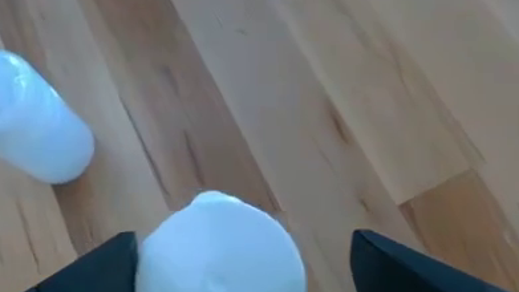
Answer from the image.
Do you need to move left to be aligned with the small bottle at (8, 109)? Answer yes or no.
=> Yes.
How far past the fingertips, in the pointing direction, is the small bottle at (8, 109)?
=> 44 millimeters.
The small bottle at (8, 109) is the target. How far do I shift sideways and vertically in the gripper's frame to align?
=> Left 77 millimeters and up 26 millimeters.
